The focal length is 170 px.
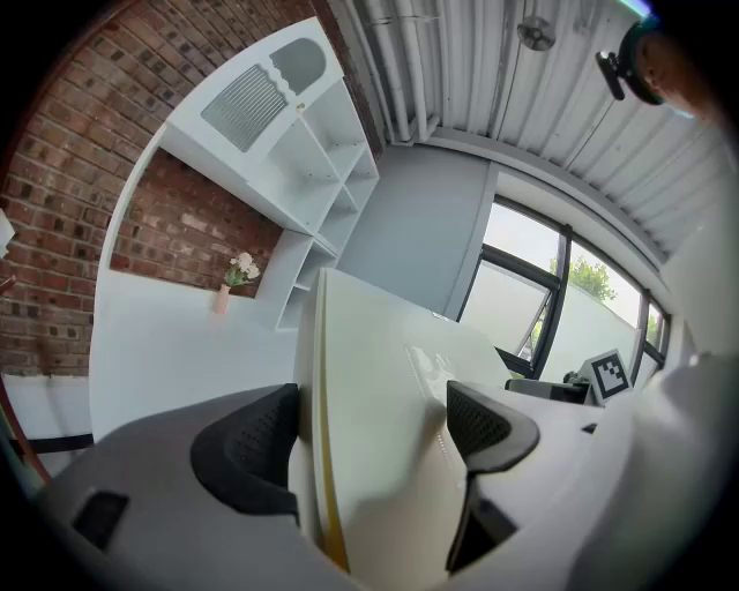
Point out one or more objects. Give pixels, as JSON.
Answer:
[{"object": "flat cream panel", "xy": [380, 462]}]

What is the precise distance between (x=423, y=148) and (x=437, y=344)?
80.69 inches

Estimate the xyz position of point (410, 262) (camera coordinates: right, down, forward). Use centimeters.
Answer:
(29.4, -25.3, 127.7)

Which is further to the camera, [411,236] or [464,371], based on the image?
[411,236]

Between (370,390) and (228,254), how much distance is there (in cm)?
97.6

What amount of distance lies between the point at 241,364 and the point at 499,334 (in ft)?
6.323

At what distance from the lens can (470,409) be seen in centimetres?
7.9

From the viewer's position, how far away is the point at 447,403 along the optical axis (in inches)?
4.03

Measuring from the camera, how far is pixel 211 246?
24.45 inches

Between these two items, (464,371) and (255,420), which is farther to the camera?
(464,371)

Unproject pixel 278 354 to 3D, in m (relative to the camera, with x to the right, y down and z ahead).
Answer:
(-0.376, 0.240, 0.641)

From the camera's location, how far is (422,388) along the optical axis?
0.110m

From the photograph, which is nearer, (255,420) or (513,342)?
(255,420)

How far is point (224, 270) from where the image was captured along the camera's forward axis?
724mm

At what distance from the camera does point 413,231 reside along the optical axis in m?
1.306

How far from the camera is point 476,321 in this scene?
1501 mm

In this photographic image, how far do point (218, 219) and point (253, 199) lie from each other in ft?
0.757

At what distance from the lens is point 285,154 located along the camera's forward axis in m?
0.673
